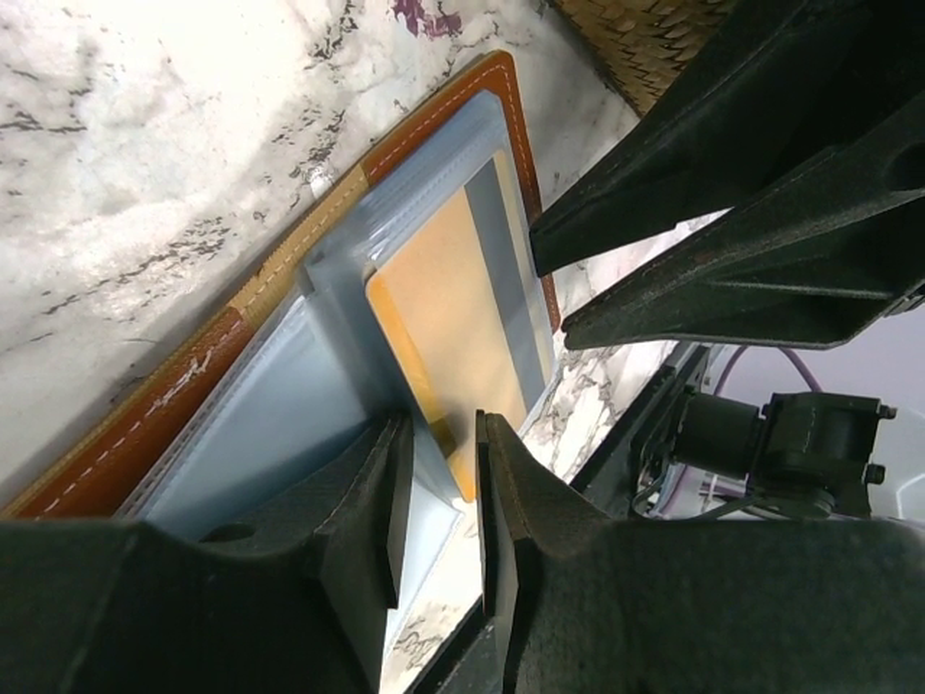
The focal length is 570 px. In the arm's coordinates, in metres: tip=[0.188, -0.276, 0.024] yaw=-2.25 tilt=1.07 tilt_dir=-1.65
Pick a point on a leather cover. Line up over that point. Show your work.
Leather cover: at (91, 480)
Spot straight below the gripper: (441, 425)
Gap right in the image ≈ -0.078 m
Gap up in the image ≈ 0.022 m, after correcting for the viewing angle (in raw pixels, the point is below the landing spot)
Image right, in the arm's axes = (cos(yaw), sin(yaw)) = (cos(-2.25), sin(-2.25)) = (-0.628, -0.778)
Image up, in the arm's axes = (-sin(yaw), cos(yaw)) = (0.778, -0.628)
Move = gap right · image right + gap up · image up = -0.078 · (-0.628, -0.778) + 0.022 · (0.778, -0.628) = (0.066, 0.047) m
Goal = tip + move = (0.188, -0.276) + (0.066, 0.047) = (0.254, -0.229) m
Distance to move = √(0.066² + 0.047²) = 0.081 m
Already lined up (within 0.02 m)? 0.081 ≥ 0.02, so no
